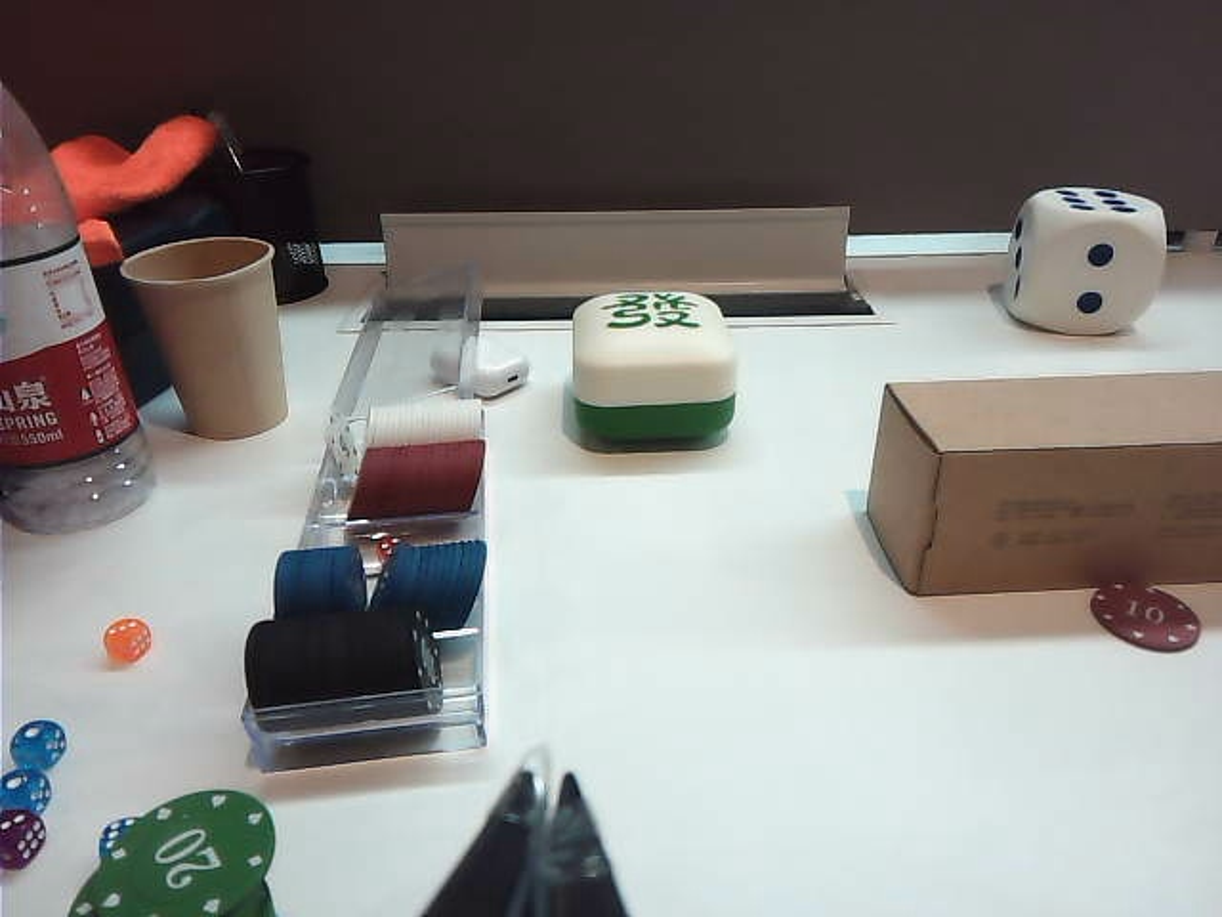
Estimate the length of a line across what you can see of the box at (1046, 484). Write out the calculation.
Real size ≈ 8.8 cm
Opposite edges: (1042, 379), (1050, 589)
Size in pixels = sqrt((1050 - 1042)^2 + (589 - 379)^2) = 210 px
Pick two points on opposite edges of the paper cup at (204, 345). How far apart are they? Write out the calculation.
Real size ≈ 10.9 cm
Opposite edges: (194, 239), (213, 439)
Size in pixels = sqrt((213 - 194)^2 + (439 - 239)^2) = 201 px
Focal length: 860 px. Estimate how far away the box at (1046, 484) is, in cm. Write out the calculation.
Distance = focal length * real size / size in pixels = 860 * 8.8 / 210 = 36.0 cm
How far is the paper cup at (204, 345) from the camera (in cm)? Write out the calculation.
Distance = focal length * real size / size in pixels = 860 * 10.9 / 201 = 46.6 cm
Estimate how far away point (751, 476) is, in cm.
43.7
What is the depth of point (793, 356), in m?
0.565
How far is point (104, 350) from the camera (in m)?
0.386
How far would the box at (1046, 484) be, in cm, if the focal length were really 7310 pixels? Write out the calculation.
Distance = focal length * real size / size in pixels = 7310 * 8.8 / 210 = 306.3 cm
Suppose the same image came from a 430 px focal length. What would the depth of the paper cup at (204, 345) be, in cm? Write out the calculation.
Distance = focal length * real size / size in pixels = 430 * 10.9 / 201 = 23.3 cm
